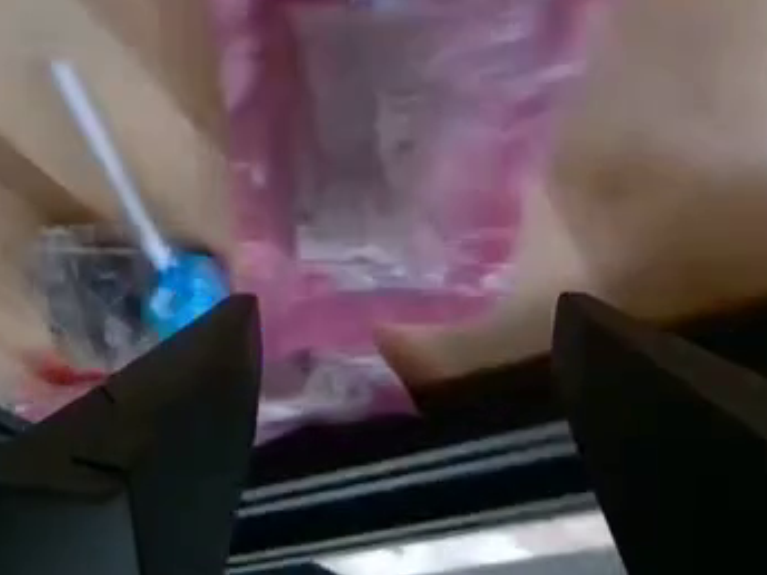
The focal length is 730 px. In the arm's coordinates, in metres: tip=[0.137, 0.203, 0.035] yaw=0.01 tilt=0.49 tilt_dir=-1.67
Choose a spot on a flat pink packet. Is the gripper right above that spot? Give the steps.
Flat pink packet: pixel (391, 132)
Going straight down, the gripper lands at: (421, 119)
Gap right in the picture ≈ -0.006 m
Gap up in the picture ≈ -0.004 m
Picture right, in the arm's axes = (cos(yaw), sin(yaw)) = (cos(0.01), sin(0.01)) = (1.000, 0.010)
Picture up, in the arm's axes = (-sin(yaw), cos(yaw)) = (-0.010, 1.000)
Move = gap right × picture right + gap up × picture up = -0.006 × (1.000, 0.010) + (-0.004) × (-0.010, 1.000) = (-0.006, -0.004) m
Goal = tip + move = (0.137, 0.203) + (-0.006, -0.004) = (0.131, 0.199) m
Distance to move = √((-0.006)² + (-0.004)²) = 0.007 m
Lined up (within 0.02 m)? 0.007 < 0.02, so yes
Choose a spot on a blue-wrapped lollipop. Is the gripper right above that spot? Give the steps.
Blue-wrapped lollipop: pixel (181, 288)
Going straight down, the gripper lands at: (421, 119)
Gap right in the picture ≈ -0.052 m
Gap up in the picture ≈ -0.046 m
Picture right, in the arm's axes = (cos(yaw), sin(yaw)) = (cos(0.01), sin(0.01)) = (1.000, 0.010)
Picture up, in the arm's axes = (-sin(yaw), cos(yaw)) = (-0.010, 1.000)
Move = gap right × picture right + gap up × picture up = -0.052 × (1.000, 0.010) + (-0.046) × (-0.010, 1.000) = (-0.052, -0.047) m
Goal = tip + move = (0.137, 0.203) + (-0.052, -0.047) = (0.085, 0.156) m
Distance to move = √((-0.052)² + (-0.047)²) = 0.070 m
Lined up (within 0.02 m)? 0.070 ≥ 0.02, so no
